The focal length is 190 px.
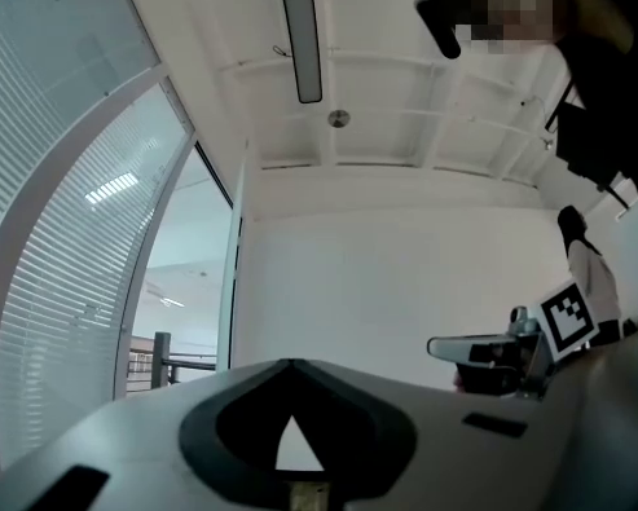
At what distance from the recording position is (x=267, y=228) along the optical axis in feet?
6.831

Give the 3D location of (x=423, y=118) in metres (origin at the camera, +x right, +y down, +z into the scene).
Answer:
(1.421, -1.801, 2.164)

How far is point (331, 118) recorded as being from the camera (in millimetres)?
1522

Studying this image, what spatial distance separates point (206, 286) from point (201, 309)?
1.063ft

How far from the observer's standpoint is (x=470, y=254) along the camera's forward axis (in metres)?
1.930

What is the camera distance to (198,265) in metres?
2.206

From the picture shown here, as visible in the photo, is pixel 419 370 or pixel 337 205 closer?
pixel 419 370

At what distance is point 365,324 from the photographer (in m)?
1.609

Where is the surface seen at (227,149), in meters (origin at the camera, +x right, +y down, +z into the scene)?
(-0.776, -0.938, 1.463)

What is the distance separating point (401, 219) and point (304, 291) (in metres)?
1.352

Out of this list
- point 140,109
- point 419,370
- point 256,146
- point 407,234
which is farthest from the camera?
point 256,146

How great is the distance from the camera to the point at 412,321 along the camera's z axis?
1618 mm

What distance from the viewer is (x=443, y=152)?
2625 millimetres

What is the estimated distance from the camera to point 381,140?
8.319 feet

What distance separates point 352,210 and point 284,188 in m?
0.960

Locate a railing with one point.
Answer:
[172,358]

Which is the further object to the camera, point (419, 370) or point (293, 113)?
point (293, 113)

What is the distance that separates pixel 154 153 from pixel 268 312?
4.661 feet
